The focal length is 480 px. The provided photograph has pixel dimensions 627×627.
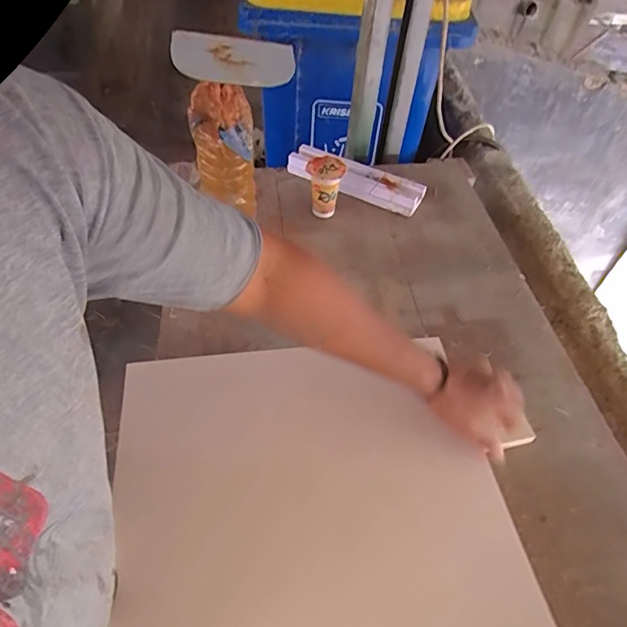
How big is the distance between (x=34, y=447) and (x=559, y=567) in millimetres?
539

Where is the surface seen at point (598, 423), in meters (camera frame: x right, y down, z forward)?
(0.376, 0.145, 0.627)

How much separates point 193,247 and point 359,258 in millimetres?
517

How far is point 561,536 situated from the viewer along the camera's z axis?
0.54 meters

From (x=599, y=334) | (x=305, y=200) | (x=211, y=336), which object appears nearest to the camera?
(x=211, y=336)

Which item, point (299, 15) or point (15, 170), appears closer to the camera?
point (15, 170)

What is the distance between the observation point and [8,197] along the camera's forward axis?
229 mm

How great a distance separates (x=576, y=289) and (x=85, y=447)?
44.15 inches

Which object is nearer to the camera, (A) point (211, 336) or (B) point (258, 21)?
(A) point (211, 336)

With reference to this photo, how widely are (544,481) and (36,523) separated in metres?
0.55

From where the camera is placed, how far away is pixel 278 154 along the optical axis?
4.859 ft

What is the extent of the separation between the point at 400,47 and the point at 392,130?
153 mm

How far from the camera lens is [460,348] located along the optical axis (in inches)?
27.86

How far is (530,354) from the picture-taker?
0.70 m

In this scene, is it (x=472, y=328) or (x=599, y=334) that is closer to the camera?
(x=472, y=328)

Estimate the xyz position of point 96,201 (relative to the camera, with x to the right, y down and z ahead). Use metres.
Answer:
(-0.127, -0.065, 0.278)

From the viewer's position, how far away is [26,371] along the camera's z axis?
235mm

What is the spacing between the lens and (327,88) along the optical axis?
50.95 inches

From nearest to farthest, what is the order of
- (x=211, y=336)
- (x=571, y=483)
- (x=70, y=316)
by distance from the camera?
(x=70, y=316)
(x=571, y=483)
(x=211, y=336)

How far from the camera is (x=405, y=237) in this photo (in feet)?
2.88

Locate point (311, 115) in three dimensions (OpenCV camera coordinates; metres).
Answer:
(-0.005, -0.569, 1.366)

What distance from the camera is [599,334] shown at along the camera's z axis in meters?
1.04

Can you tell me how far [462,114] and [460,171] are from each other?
2.508 feet
